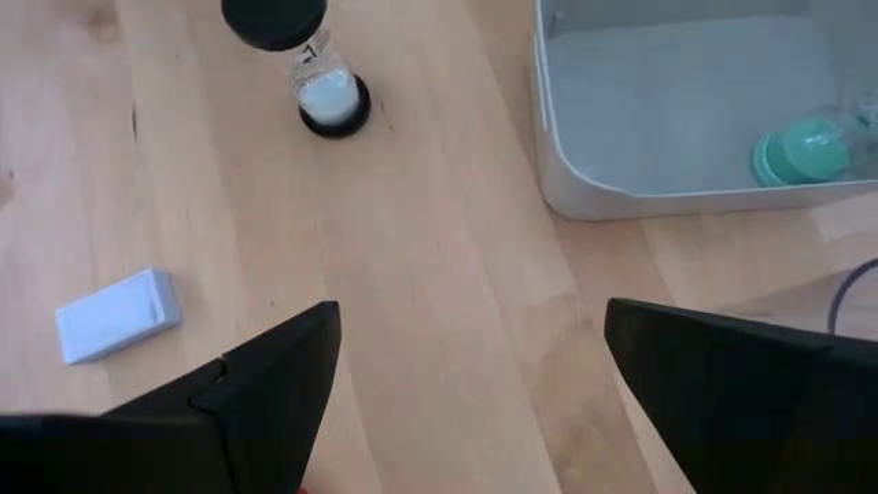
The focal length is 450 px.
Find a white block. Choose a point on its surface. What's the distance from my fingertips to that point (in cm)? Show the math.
Where the fingertips would meet: at (480, 323), depth ≈ 10.9 cm
White block: at (117, 316), depth ≈ 25.7 cm
Forward = object depth − fingertip depth = 25.7 − 10.9 = 14.8 cm
Right of the fingertips ≈ -19.6 cm
Down from the fingertips ≈ 2.2 cm
Total distance = √(forward² + right² + down²) = √(14.8² + (-19.6)² + 2.2²) = 24.7 cm
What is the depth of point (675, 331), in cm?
8.2
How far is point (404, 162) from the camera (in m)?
0.280
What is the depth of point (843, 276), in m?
0.248
